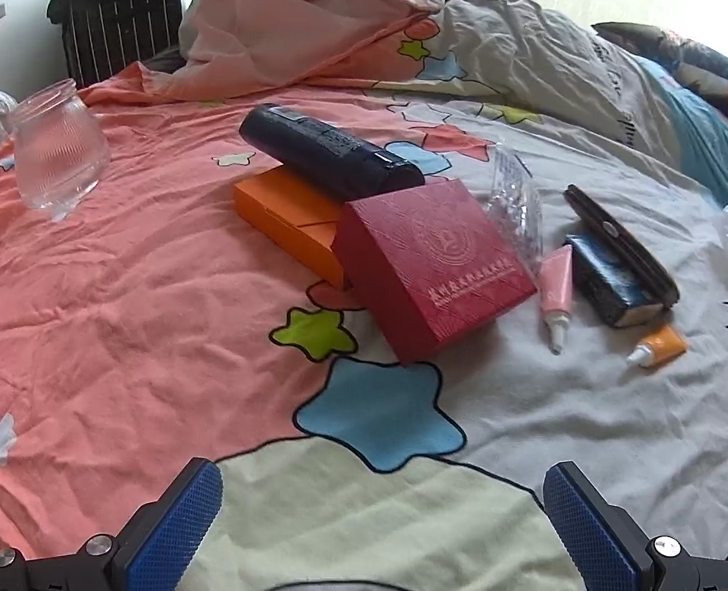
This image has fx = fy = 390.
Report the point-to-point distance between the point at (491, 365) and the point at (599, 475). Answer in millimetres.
74 mm.
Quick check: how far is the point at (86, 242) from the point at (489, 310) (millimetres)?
259 mm.
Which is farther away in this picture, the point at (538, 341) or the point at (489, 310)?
The point at (538, 341).
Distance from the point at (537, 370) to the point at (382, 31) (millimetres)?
452 mm.
